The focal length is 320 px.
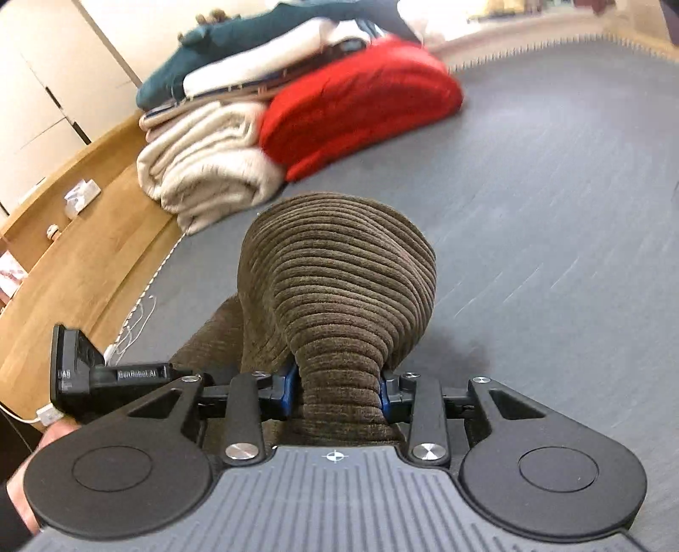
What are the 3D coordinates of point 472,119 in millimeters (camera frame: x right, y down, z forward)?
(346, -431, 675)

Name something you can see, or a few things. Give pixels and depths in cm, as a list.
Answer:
- pants [339, 276]: 12.0 cm
- cream blanket [203, 169]: 96.1 cm
- red blanket [356, 101]: 73.8 cm

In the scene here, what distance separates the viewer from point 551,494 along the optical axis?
39mm

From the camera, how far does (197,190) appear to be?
105.4 centimetres

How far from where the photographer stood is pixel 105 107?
1.104 meters

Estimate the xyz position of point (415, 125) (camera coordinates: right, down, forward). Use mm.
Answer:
(219, -453, 786)

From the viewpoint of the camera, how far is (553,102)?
538 millimetres

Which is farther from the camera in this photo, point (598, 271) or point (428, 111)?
point (428, 111)

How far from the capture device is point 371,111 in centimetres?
76.6

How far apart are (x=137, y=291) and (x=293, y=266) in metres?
1.192

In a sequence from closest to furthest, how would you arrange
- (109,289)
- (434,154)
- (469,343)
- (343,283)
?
(343,283)
(469,343)
(434,154)
(109,289)

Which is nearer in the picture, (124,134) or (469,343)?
(469,343)

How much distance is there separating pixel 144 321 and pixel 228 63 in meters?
0.915

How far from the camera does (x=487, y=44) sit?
0.924 meters

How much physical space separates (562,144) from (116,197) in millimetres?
1433

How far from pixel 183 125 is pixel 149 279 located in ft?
1.982

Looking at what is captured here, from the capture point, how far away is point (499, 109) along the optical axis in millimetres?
640

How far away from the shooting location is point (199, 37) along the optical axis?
31.43 inches
